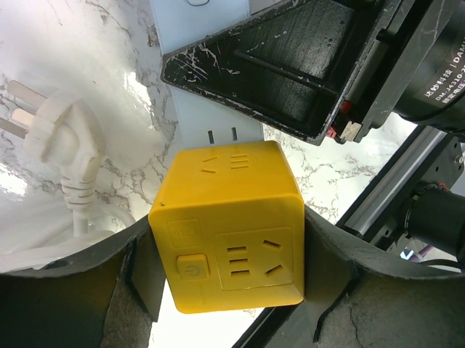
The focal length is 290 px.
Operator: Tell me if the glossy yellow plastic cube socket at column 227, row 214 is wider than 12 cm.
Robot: Nope
